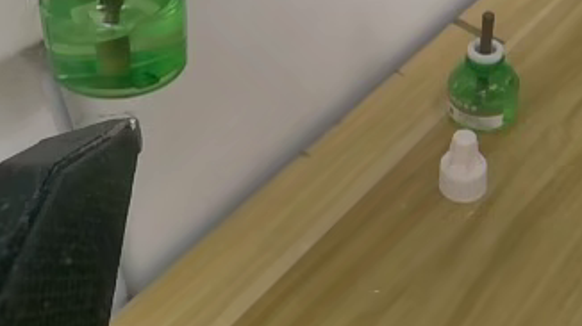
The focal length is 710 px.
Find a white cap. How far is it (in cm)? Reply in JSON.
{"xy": [463, 170], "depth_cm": 40.4}
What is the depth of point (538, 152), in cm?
42.8
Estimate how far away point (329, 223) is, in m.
0.405
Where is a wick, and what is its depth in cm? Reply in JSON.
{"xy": [486, 31], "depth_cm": 43.2}
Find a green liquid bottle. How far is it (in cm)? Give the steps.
Location: (115, 34)
Edge pixels: (47, 45), (186, 35)
Span in pixels = √((186 - 47)² + (45 - 35)²) = 139 px
Real span ≈ 3.8 cm
Distance = focal length · real span / span in pixels = 710 · 3.8 / 139 = 19.4 cm
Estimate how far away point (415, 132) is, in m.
0.453
